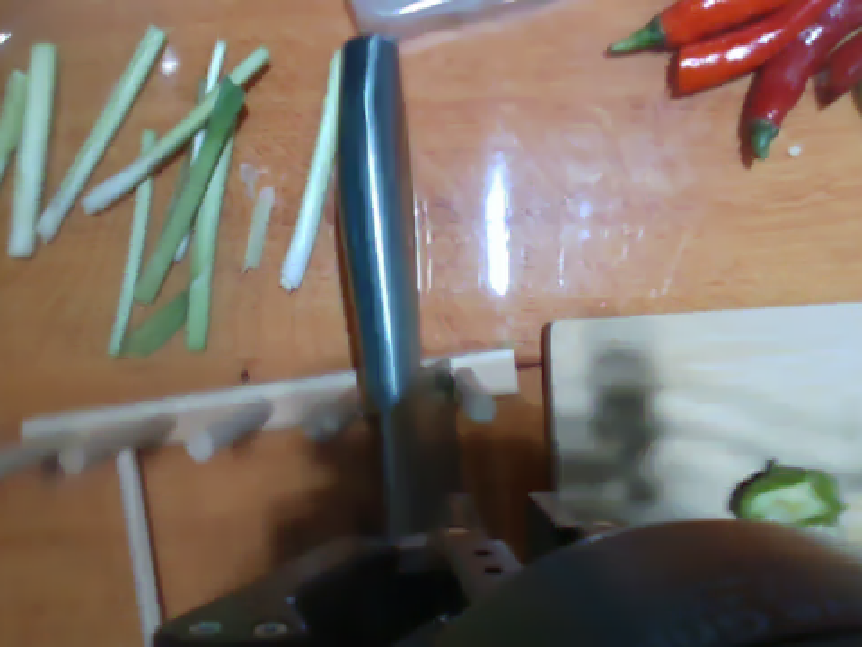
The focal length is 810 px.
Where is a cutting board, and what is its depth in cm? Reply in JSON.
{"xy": [697, 394], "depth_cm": 38.7}
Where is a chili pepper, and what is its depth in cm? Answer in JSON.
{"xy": [717, 60], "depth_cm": 38.4}
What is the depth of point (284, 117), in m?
0.419
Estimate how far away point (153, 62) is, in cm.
42.4
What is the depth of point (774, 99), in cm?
38.8
